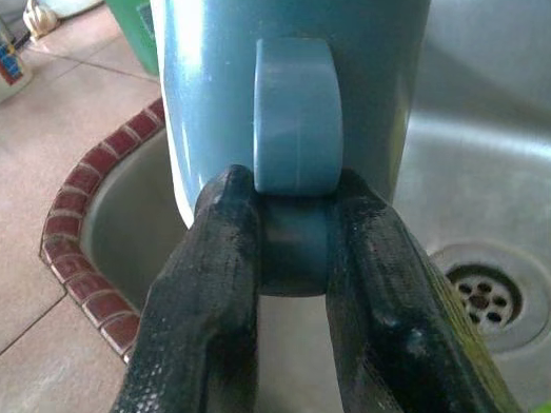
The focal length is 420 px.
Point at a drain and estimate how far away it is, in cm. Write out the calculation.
Location: (505, 291)
Endpoints: (474, 242), (534, 339)
Span in pixels = sqrt((534 - 474)^2 + (339 - 242)^2) = 114 px
True span ≈ 7.6 cm
Distance from the camera = focal length * true span / span in pixels = 420 * 7.6 / 114 = 28.0 cm
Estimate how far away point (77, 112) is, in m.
0.340
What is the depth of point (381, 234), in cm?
6.8
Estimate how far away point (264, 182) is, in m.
0.079
